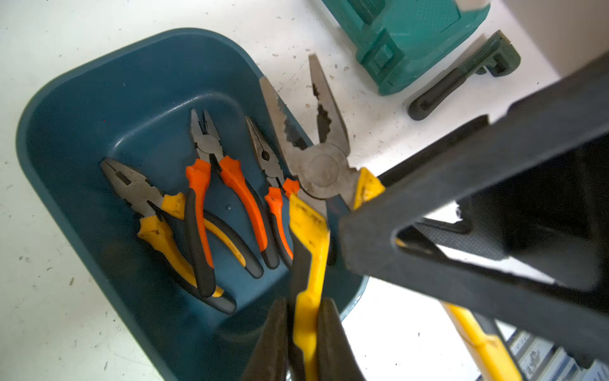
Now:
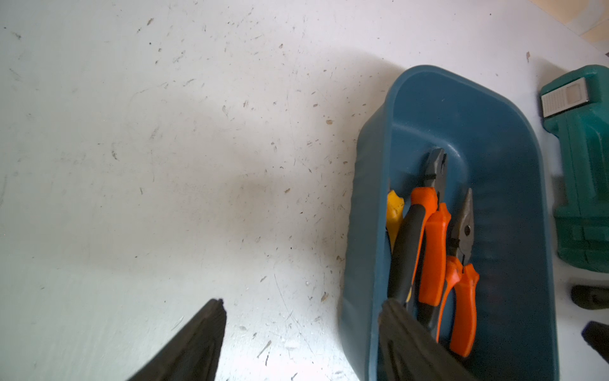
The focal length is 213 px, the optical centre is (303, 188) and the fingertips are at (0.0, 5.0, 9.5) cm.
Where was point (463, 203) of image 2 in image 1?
[250, 134]
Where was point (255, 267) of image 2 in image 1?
[90, 364]
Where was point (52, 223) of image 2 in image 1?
out of view
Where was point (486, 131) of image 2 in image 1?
[203, 62]
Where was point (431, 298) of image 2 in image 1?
[261, 244]
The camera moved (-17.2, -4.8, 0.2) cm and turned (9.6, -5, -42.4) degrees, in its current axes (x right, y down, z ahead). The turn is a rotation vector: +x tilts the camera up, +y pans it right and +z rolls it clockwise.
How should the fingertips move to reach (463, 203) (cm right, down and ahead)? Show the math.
Same point in image 1: (250, 134)
Lens distortion: small
Without the rotation = (250, 134) rotated by (-9.6, 5, 42.4) degrees = (305, 154)
Shift in x = 305 − 463 = -158 px
Pixels from centre = 305 − 303 = 2 px
Depth = (focal length × move right − pixels from centre × move ahead) / shift = (213 × (-17.2) − 2 × 0.2) / (-158) = (-3663.6 − 0.4) / (-158) = -3664 / (-158) = 23.2 cm
Right of the camera ≈ 17.5 cm
Down from the camera ≈ 1.5 cm
From the fingertips = (right, down, depth) − fingertips = (17.5, 1.5, 23.2) − (0.0, 5.0, 9.5) = (17.5, -3.5, 13.7) cm
Between the fingers? no
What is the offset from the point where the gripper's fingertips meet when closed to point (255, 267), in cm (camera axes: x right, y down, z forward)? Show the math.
Same point in image 1: (90, 364)
Lens distortion: small
Without the rotation = (90, 364) rotated by (-9.6, 5, 42.4) degrees = (37, 213)
Shift in x = 37 − 255 = -218 px
Pixels from centre = 37 − 303 = -266 px
Depth = (focal length × move right − pixels from centre × move ahead) / shift = (213 × (-17.2) − (-266) × 0.2) / (-218) = (-3663.6 − (-53.2)) / (-218) = -3610.4 / (-218) = 16.6 cm
Right of the camera ≈ -3.7 cm
Down from the camera ≈ 5.7 cm
From the fingertips = (right, down, depth) − fingertips = (-3.7, 5.7, 16.6) − (0.0, 5.0, 9.5) = (-3.7, 0.7, 7.1) cm
Between the fingers? no
